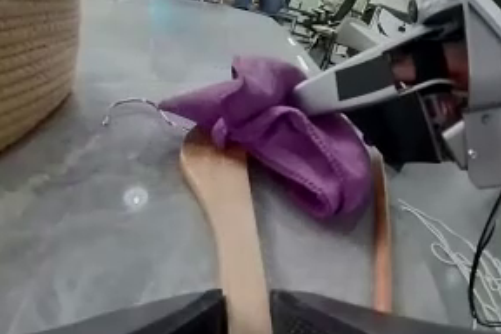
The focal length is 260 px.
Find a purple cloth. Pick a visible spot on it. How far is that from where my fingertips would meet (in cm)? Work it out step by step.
Where the fingertips would meet: pixel (261, 283), depth: about 11.0 cm
Purple cloth: pixel (317, 155), depth: about 16.6 cm
Ahead = object depth - fingertip depth = 16.6 - 11.0 = 5.6 cm
Right of the fingertips: about 4.0 cm
Down from the fingertips: about -5.8 cm
Total distance = sqrt(ahead^2 + right^2 + down^2) = sqrt(5.6^2 + 4.0^2 + (-5.8)^2) = 9.0 cm
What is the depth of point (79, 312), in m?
0.090
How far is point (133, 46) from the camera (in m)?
0.342
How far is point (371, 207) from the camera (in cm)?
18.0
